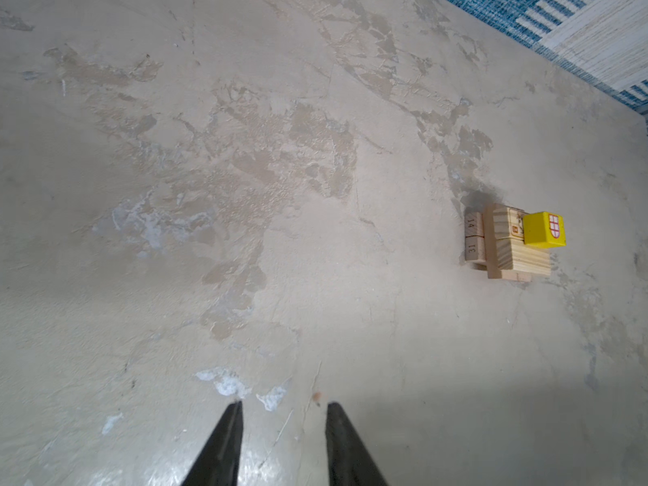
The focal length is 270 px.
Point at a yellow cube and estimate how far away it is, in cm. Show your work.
Position in the image: (542, 225)
Endpoints: (542, 212), (545, 247)
Size in pixels = sqrt((545 - 542)^2 + (247 - 212)^2) = 35 px
Physical size ≈ 3.2 cm
Distance from the camera = focal length * physical size / size in pixels = 270 * 3.2 / 35 = 24.7 cm
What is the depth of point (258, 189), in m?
0.230
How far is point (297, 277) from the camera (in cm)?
23.0
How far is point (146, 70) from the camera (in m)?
0.215
